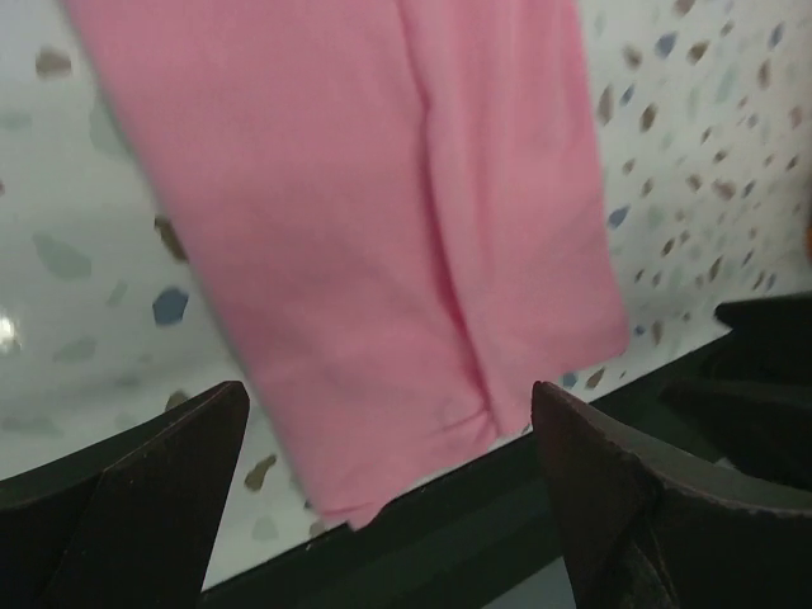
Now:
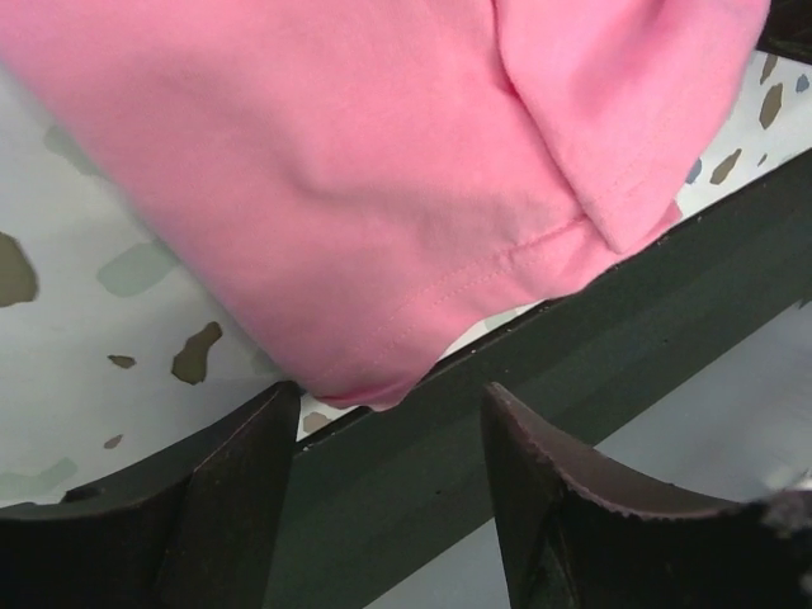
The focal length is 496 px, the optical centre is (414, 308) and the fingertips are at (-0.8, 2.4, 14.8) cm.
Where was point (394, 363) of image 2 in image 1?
[370, 490]
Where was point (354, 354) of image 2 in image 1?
[348, 482]
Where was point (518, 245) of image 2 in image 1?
[448, 424]
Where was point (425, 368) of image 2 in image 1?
[389, 495]
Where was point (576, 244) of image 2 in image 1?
[481, 425]
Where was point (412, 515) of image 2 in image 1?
out of view
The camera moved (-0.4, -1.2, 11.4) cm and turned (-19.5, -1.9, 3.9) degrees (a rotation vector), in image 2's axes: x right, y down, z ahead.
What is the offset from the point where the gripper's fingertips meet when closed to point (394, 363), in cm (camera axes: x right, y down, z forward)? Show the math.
Match in image 1: (370, 490)
Lens distortion: small
With the camera's turn undone = (370, 490) rotated by (19.5, 1.9, -3.9) degrees = (395, 315)
Shift in y = 315 − 363 = -48 px
Pixels from centre = 315 − 308 = 7 px
Depth = (focal length × move down − pixels from centre × move ahead) ÷ shift = (496 × (-1.2) − 7 × 11.4) ÷ (-48) = (-595.2 − 79.8) ÷ (-48) = -675 ÷ (-48) = 14.1 cm
Right of the camera = (x − centre x) × depth ÷ focal length = (394 − 414) × 14.1 ÷ 496 = -0.6 cm
Down from the camera = (y − centre y) × depth ÷ focal length = (363 − 308) × 14.1 ÷ 496 = 1.6 cm
From the fingertips = (right, down, depth) − fingertips = (-0.6, 1.6, 14.1) − (-0.8, 2.4, 14.8) = (0.2, -0.8, -0.7) cm
Between the fingers? maybe
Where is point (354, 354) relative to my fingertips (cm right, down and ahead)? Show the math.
Match in image 1: (348, 482)
Lens distortion: small
With the camera's turn undone = (348, 482) rotated by (19.5, 1.9, -3.9) degrees = (374, 310)
Shift in y = 310 − 354 = -44 px
Pixels from centre = 310 − 308 = 2 px
Depth = (focal length × move down − pixels from centre × move ahead) ÷ shift = (496 × (-1.2) − 2 × 11.4) ÷ (-44) = (-595.2 − 22.8) ÷ (-44) = -618 ÷ (-44) = 14.0 cm
Right of the camera = (x − centre x) × depth ÷ focal length = (354 − 414) × 14.0 ÷ 496 = -1.7 cm
Down from the camera = (y − centre y) × depth ÷ focal length = (354 − 308) × 14.0 ÷ 496 = 1.3 cm
From the fingertips = (right, down, depth) − fingertips = (-1.7, 1.3, 14.0) − (-0.8, 2.4, 14.8) = (-0.9, -1.1, -0.8) cm
Between the fingers? maybe
